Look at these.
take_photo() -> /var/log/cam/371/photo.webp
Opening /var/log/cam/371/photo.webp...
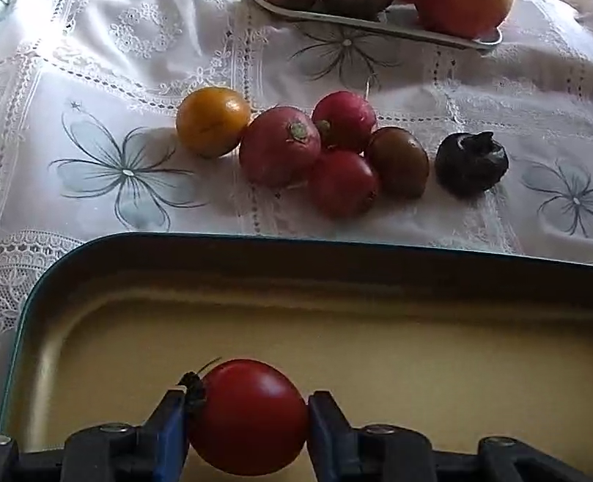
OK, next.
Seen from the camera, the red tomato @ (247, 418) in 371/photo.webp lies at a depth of 136 millimeters.
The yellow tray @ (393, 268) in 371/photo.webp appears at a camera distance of 223 millimeters.
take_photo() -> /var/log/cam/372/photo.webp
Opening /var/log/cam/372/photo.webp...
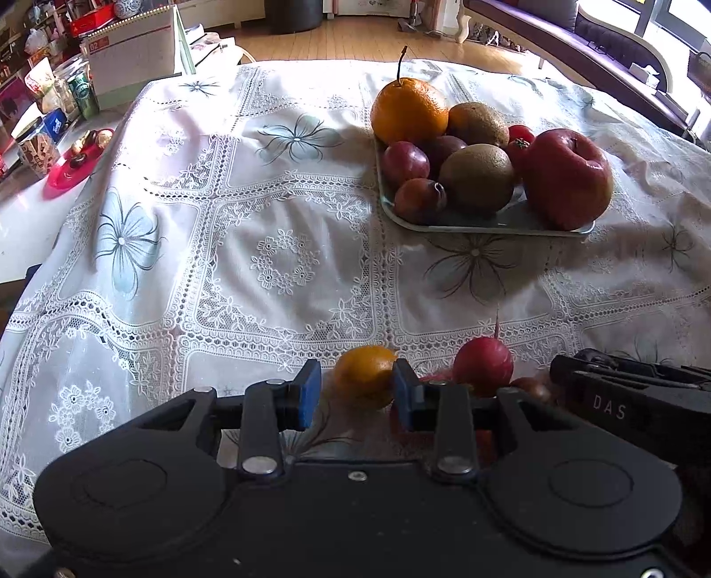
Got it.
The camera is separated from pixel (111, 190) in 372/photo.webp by 184 millimeters.
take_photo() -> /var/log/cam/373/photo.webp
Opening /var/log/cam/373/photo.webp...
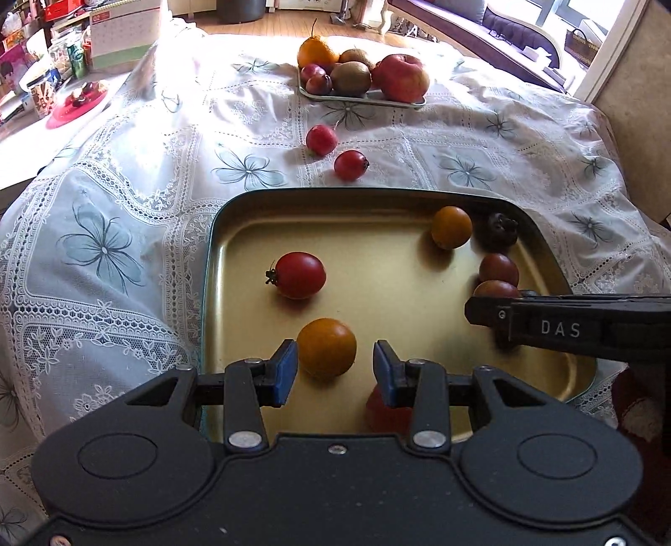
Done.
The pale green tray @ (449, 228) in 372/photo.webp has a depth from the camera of 223 millimeters.
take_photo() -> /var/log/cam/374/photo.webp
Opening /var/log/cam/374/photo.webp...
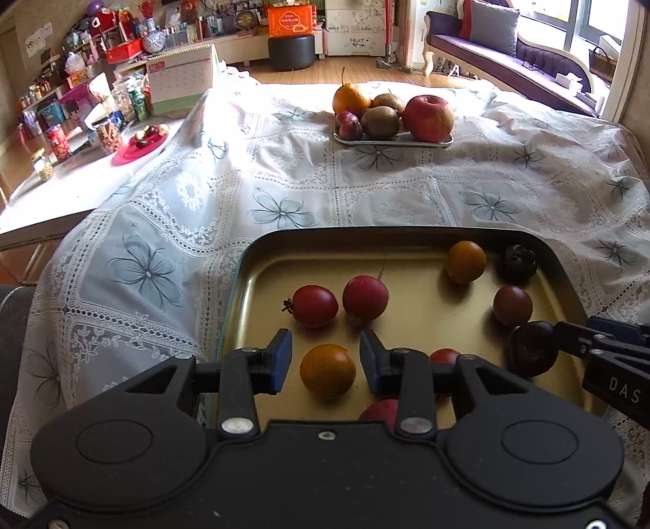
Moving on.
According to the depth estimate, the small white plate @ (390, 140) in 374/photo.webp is 441 millimeters from the camera.
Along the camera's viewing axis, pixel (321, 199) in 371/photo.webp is 274 millimeters out.
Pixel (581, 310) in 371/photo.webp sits 252 millimeters from the camera.
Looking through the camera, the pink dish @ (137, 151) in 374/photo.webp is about 726 millimeters away.
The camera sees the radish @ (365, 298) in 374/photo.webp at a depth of 233 millimeters.
